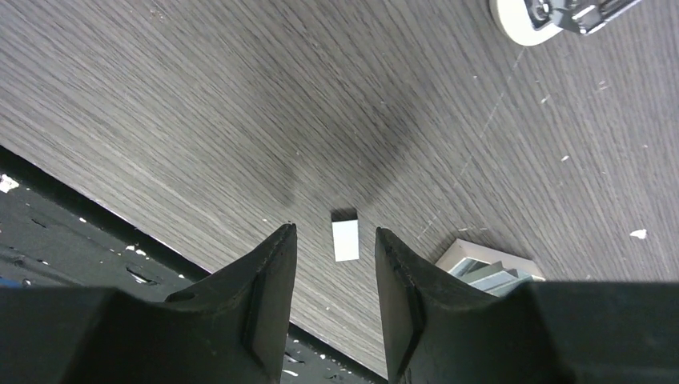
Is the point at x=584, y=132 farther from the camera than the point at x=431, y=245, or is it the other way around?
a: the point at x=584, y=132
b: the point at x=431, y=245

b: the point at x=431, y=245

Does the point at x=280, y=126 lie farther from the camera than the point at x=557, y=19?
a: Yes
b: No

a: Yes

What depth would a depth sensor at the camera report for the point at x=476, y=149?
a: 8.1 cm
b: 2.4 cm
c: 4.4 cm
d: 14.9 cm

d: 14.9 cm

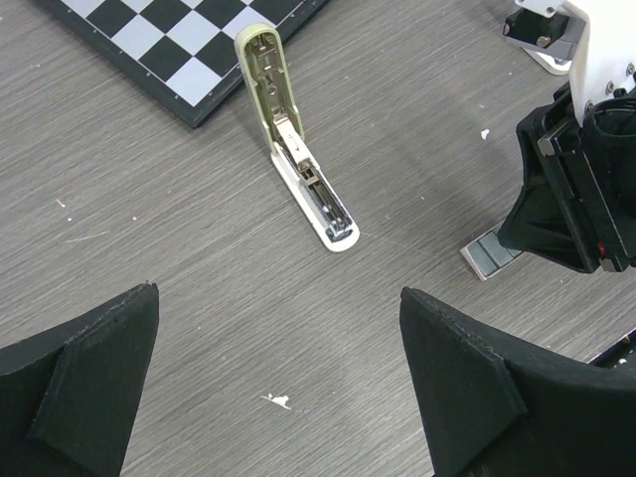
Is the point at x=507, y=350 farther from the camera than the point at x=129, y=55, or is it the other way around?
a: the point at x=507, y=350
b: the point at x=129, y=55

b: the point at x=129, y=55

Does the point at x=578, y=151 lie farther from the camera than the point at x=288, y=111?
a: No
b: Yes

a: No

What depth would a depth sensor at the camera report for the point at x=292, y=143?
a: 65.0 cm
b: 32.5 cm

b: 32.5 cm

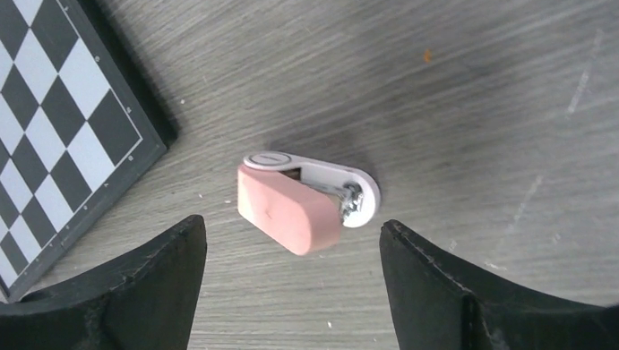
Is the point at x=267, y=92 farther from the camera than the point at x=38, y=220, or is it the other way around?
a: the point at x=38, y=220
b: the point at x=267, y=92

a: the point at x=38, y=220

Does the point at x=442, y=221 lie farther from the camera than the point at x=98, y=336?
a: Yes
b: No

a: Yes

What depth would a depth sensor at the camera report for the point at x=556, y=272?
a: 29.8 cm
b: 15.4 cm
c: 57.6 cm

b: 15.4 cm

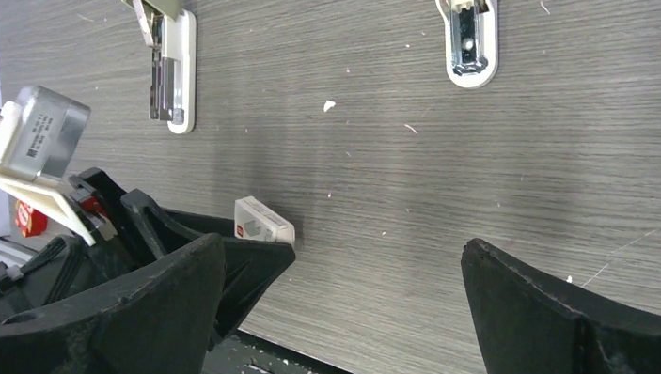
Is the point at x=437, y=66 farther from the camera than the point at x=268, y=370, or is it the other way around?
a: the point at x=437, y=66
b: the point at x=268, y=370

b: the point at x=268, y=370

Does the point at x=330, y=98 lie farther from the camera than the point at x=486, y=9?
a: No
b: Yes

b: Yes

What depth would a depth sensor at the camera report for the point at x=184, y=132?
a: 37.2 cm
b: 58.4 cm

a: 37.2 cm

